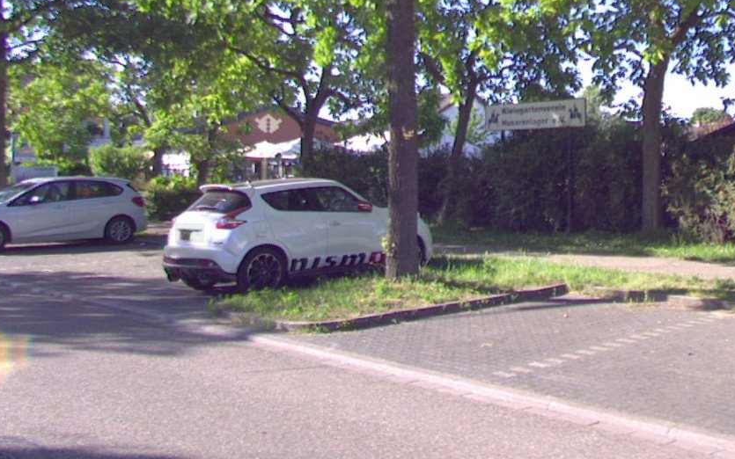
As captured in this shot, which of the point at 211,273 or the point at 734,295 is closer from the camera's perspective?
the point at 734,295

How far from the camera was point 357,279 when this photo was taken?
11.7 metres

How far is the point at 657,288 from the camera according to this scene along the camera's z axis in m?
10.9

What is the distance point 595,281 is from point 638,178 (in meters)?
6.80

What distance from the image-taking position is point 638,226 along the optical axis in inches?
690

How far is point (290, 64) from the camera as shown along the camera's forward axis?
24.8m

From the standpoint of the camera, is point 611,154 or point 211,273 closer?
point 211,273

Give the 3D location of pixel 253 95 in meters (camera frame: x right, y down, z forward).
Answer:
(-3.64, -4.36, 29.97)

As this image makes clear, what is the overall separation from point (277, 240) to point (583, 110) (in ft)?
29.3

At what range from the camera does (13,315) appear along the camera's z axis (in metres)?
11.6

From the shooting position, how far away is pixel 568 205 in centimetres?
1886

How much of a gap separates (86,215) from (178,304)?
404 inches

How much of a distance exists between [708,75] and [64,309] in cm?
1642

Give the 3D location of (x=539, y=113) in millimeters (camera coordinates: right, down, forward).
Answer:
(3852, -2522, 19384)

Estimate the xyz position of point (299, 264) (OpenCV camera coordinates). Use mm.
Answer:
(-874, 442, 12390)

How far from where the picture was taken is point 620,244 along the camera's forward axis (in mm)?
17062

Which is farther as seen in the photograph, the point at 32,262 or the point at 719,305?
the point at 32,262

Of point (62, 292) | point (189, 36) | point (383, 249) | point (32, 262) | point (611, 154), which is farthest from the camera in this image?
point (189, 36)

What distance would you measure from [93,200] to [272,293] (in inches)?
464

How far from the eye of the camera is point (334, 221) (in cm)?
1277

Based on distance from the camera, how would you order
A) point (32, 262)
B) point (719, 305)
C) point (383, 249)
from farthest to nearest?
1. point (32, 262)
2. point (383, 249)
3. point (719, 305)

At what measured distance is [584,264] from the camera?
14.4 metres

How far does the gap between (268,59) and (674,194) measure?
14969mm
